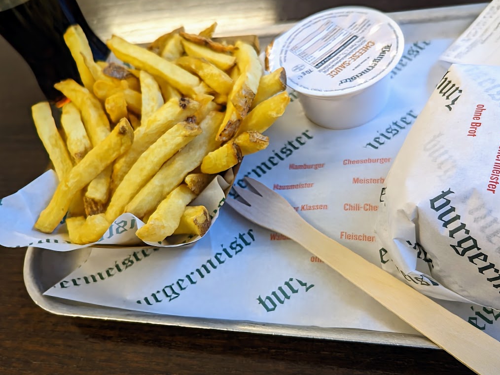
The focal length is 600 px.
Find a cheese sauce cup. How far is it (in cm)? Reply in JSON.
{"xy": [339, 63], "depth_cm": 32.1}
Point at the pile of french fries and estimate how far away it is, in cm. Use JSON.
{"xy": [154, 131], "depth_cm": 27.7}
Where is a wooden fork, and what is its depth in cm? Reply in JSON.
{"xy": [390, 291], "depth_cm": 25.0}
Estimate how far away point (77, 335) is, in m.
0.28
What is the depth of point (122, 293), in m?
0.28
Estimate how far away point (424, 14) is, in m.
0.36
